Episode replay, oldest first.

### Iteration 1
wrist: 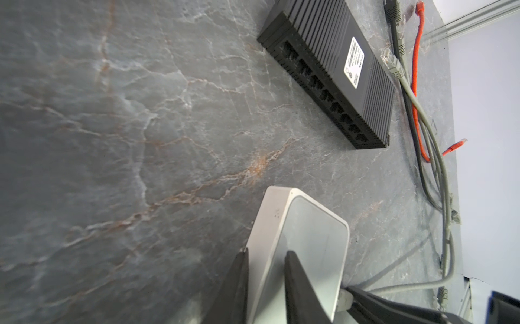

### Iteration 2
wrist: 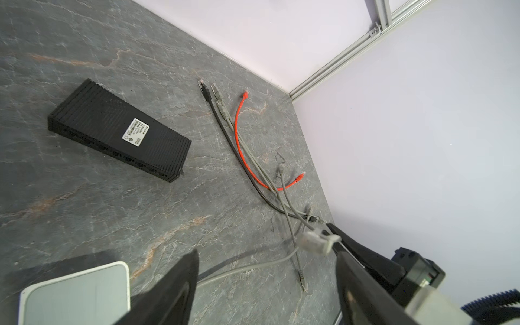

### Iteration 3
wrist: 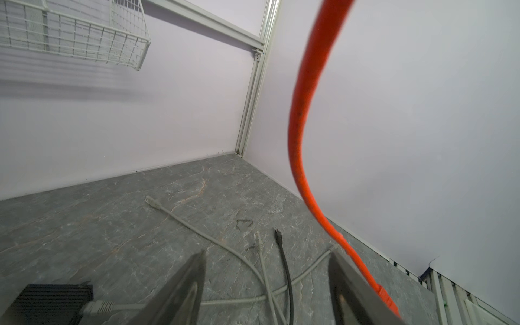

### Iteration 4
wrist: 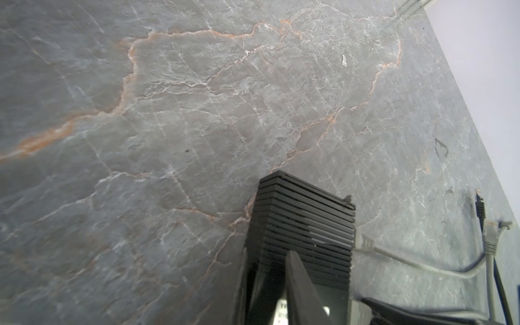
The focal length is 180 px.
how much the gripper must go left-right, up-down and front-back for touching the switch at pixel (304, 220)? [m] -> Move the gripper 0.025m right, 0.010m up and 0.019m forward.
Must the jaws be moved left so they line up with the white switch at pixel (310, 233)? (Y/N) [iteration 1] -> N.
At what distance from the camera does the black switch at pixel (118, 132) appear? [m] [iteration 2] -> The camera is 0.227m from the black switch at pixel (118, 132).
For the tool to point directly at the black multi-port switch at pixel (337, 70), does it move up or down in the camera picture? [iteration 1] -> The gripper should go up.
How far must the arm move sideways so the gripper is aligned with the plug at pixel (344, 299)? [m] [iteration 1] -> About 0.064m right.
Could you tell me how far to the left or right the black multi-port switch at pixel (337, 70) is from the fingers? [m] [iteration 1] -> Estimate: 0.055m right.
